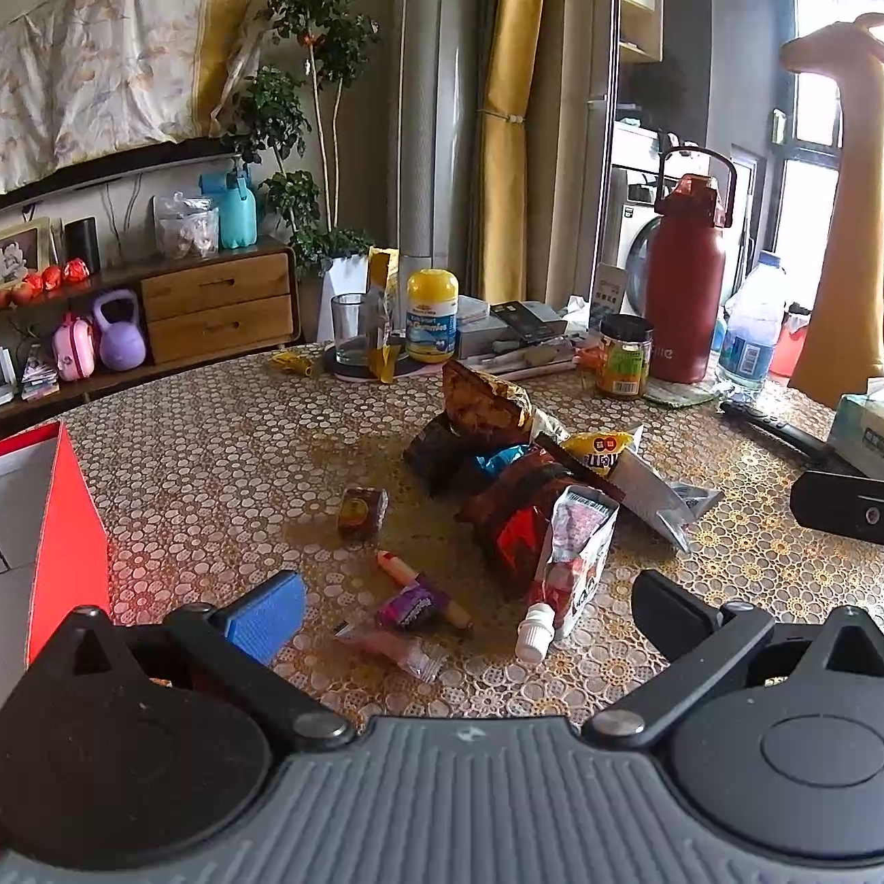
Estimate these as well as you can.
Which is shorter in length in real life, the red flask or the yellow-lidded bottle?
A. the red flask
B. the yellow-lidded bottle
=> B
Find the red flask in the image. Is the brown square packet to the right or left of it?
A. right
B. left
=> B
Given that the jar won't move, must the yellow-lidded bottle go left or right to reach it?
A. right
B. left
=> A
